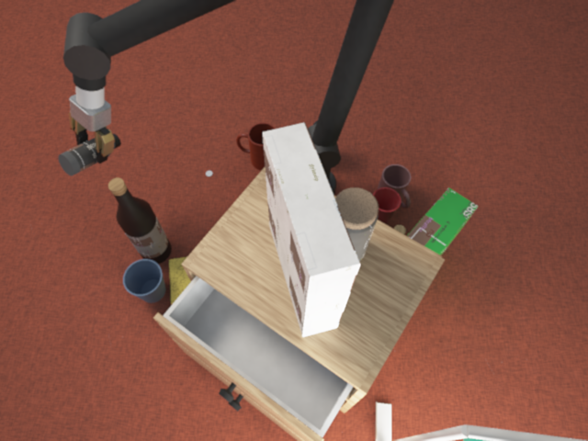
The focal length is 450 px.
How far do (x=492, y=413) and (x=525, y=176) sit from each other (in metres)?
0.608

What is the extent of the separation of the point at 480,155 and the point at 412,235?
484mm

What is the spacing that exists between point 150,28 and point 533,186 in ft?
3.293

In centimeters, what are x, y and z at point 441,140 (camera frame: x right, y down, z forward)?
(40.3, -22.1, 127.6)

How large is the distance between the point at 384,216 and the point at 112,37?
2.266ft

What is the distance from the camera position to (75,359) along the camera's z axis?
978 millimetres

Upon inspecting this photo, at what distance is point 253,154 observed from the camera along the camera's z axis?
3.855ft

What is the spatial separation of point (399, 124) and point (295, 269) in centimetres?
83.1

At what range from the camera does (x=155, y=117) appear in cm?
130.7

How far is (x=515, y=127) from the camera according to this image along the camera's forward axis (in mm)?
1299

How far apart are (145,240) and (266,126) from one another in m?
0.427

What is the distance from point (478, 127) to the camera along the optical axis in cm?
129.8

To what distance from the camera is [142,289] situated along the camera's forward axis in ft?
3.454

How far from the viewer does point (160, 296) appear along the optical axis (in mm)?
1028

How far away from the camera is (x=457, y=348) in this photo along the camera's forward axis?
100.8cm

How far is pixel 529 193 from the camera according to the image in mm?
1198

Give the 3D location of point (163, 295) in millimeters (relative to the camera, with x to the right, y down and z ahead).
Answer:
(-306, 176, 1051)

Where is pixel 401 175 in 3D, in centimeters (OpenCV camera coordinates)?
(26.7, -11.4, 116.1)

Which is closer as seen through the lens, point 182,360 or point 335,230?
point 335,230
